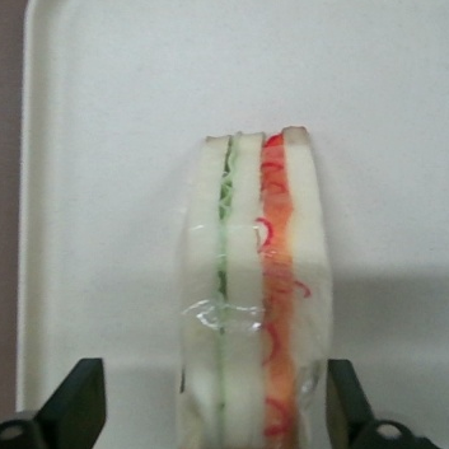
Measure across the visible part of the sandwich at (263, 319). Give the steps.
Physical size ≈ 5.0 cm
Opposite edges: (181, 318), (332, 321)
Size in the image = √((332 − 181)² + (321 − 318)²) = 151 px
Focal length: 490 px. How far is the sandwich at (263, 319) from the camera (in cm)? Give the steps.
Depth = focal length × physical size ÷ size in the image = 490 × 5.0 ÷ 151 = 16.2 cm
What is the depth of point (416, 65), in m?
0.226
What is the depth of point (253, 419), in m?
0.134
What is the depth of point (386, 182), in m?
0.228
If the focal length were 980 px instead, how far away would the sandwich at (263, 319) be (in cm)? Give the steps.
Depth = focal length × physical size ÷ size in the image = 980 × 5.0 ÷ 151 = 32.5 cm
